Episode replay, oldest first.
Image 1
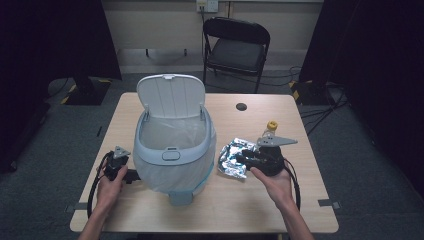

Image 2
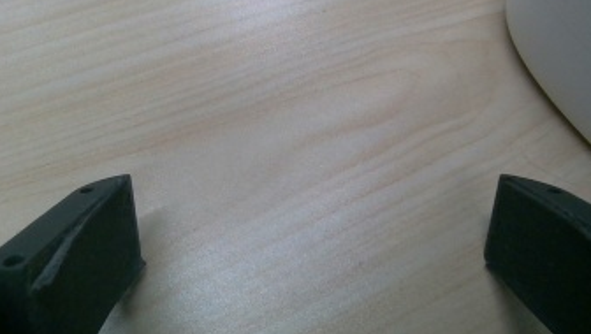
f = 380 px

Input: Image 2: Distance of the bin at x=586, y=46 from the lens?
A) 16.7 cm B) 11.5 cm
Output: B
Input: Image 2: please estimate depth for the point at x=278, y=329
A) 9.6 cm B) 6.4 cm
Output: A
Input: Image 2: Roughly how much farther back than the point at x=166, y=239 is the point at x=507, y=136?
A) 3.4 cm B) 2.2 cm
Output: B
